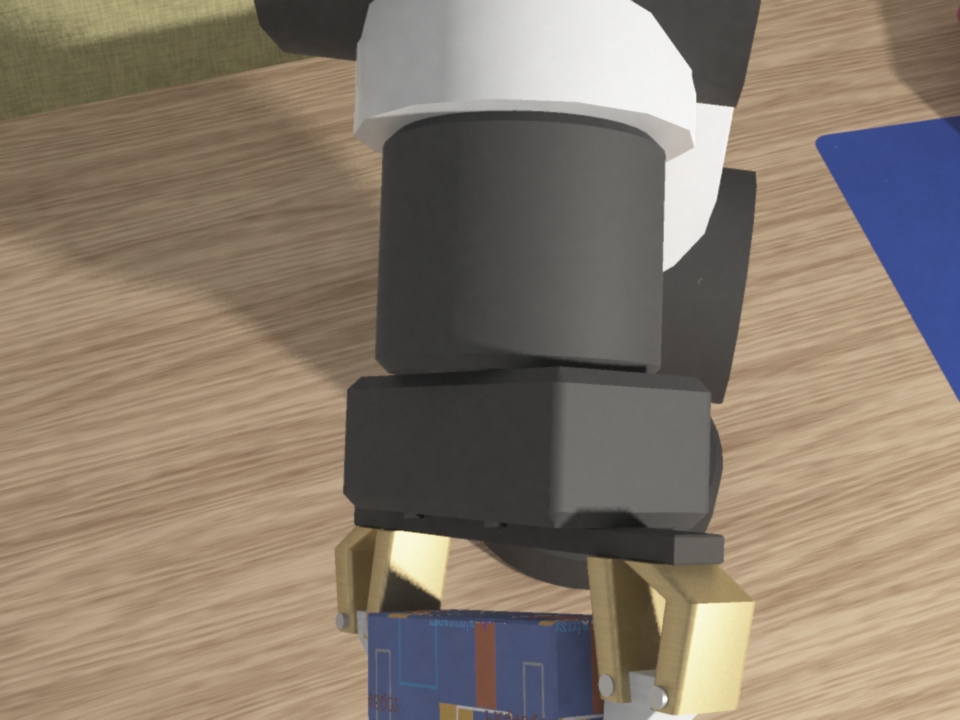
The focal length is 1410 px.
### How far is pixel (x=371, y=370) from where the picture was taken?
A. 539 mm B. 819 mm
B.

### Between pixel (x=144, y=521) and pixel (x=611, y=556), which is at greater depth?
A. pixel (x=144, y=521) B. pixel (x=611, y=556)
A.

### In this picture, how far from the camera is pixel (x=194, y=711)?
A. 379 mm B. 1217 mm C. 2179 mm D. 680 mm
D.

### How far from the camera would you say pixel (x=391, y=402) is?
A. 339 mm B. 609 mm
A.

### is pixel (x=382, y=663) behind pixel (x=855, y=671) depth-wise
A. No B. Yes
A.

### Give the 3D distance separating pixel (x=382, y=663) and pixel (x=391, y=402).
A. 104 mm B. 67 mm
B.

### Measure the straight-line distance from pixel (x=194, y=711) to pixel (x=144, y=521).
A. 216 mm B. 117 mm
B.

